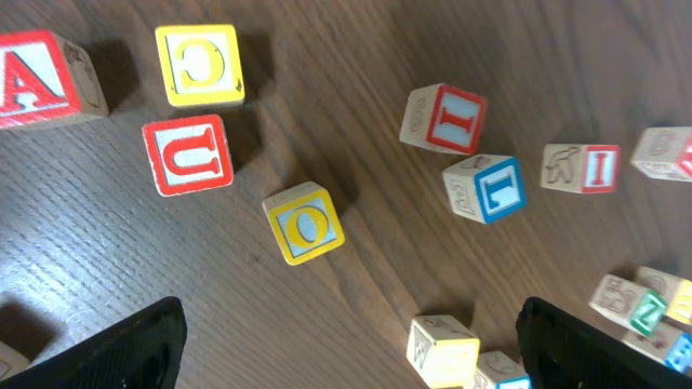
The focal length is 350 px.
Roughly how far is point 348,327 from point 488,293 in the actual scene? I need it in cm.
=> About 10.1 cm.
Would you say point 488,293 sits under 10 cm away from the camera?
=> no
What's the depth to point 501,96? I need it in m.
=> Estimated at 0.220 m.
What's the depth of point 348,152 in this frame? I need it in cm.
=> Its depth is about 19.5 cm.
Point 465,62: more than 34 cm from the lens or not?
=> no
